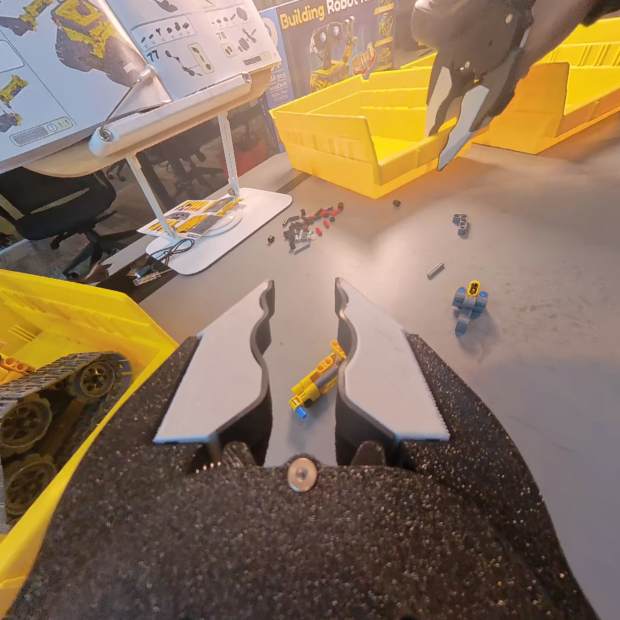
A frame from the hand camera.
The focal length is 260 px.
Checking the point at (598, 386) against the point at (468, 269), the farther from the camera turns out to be the point at (468, 269).
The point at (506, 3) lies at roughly 231 mm from the camera.
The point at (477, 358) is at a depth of 201 mm.
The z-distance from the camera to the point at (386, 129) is 527 mm.
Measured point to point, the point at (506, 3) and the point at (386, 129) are 311 mm apart.
